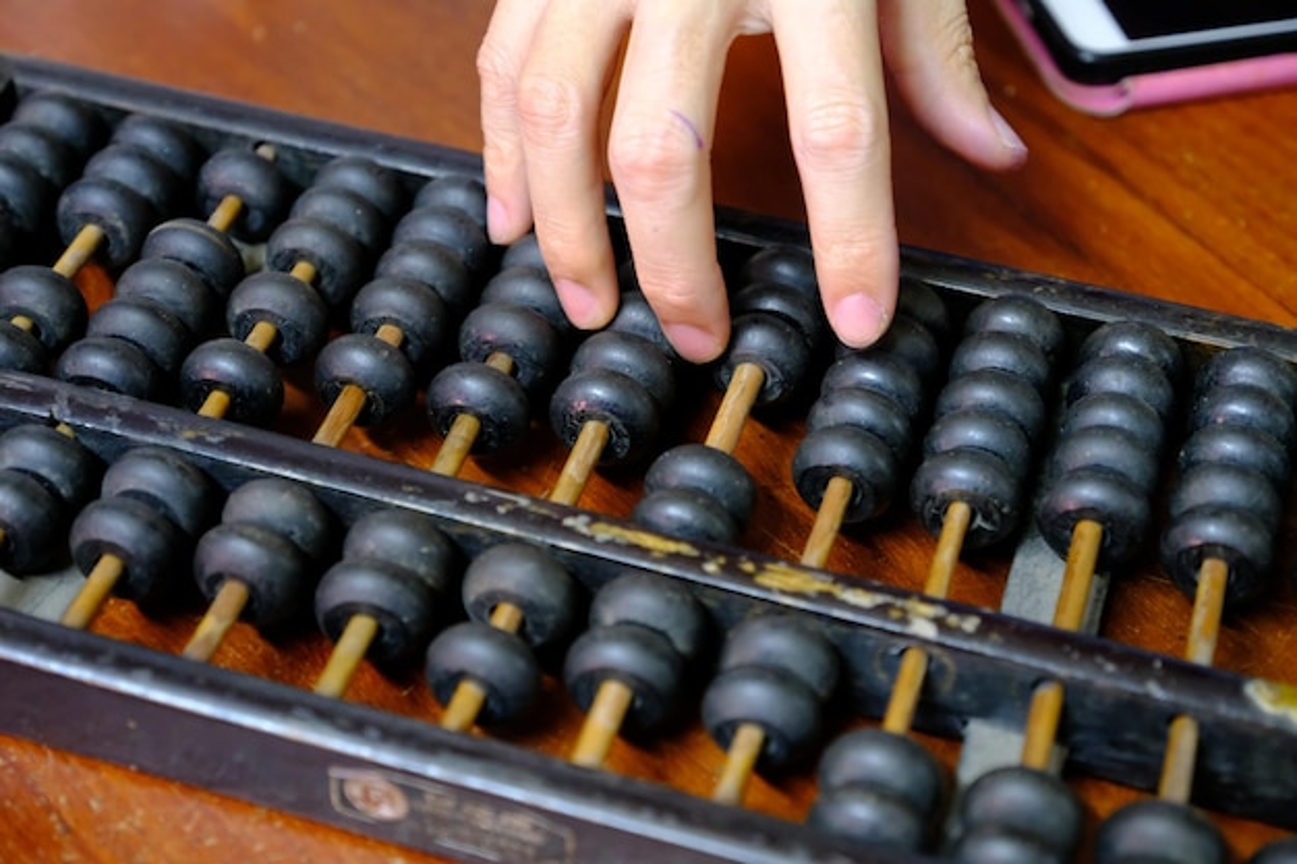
the black abacus bead at x=877, y=790 width estimate: 2.1cm
the black abacus bead at x=877, y=790 camera depth: 44.8cm
